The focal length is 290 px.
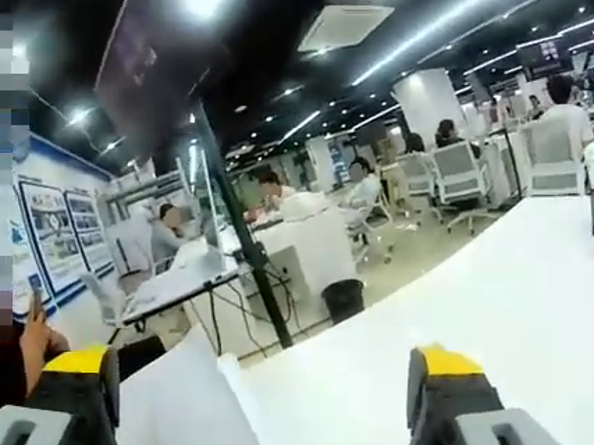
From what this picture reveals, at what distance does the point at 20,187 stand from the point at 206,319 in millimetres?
1991

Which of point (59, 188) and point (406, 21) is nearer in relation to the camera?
point (59, 188)

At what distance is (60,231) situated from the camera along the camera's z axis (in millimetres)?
2250

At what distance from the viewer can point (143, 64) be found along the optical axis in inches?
21.77

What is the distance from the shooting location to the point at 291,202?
80.41 inches

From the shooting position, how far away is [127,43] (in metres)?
0.54

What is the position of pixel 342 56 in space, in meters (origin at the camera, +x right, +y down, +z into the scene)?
(0.700, -2.315, 3.610)

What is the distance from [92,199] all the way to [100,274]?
3.981 feet

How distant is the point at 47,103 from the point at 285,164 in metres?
3.52

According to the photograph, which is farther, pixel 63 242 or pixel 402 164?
pixel 402 164

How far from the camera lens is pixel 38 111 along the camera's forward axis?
81.04 inches

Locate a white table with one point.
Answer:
(512,302)

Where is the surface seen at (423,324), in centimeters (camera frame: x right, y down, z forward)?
(20.2, 15.8, 41.1)

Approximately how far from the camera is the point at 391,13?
8.009 ft

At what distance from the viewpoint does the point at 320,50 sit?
3039 mm

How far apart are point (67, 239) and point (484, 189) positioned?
4.09 metres

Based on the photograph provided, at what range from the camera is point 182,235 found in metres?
3.46

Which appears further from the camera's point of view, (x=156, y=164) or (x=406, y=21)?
(x=156, y=164)
